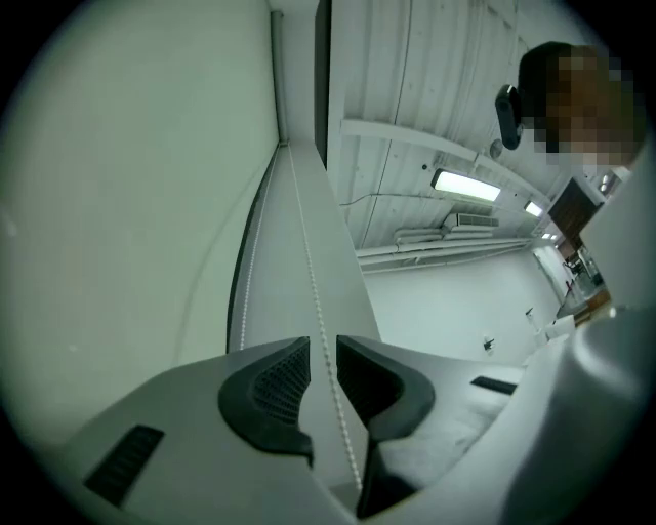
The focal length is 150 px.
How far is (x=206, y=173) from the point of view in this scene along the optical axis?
163mm

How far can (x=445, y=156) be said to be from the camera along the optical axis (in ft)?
4.315

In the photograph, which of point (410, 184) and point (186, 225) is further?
point (410, 184)

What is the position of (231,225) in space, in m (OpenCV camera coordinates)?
(-0.177, -0.067, 0.250)

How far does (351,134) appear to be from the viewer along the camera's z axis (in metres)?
0.949

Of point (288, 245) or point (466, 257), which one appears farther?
point (466, 257)

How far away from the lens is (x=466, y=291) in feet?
7.002

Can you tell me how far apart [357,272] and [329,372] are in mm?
174

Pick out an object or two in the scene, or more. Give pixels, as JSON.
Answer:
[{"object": "chain", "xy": [316, 291]}]

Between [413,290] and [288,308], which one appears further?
[413,290]

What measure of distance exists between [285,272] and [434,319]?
2447 mm

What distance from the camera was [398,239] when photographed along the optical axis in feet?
6.534

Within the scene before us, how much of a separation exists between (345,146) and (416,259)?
6.529 ft

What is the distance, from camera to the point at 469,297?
6.783 feet

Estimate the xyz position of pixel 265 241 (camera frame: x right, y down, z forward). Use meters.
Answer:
(-0.139, -0.046, 0.329)

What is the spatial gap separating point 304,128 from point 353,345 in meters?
1.117

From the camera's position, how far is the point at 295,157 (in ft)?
2.165

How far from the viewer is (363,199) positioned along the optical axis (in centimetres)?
173.4
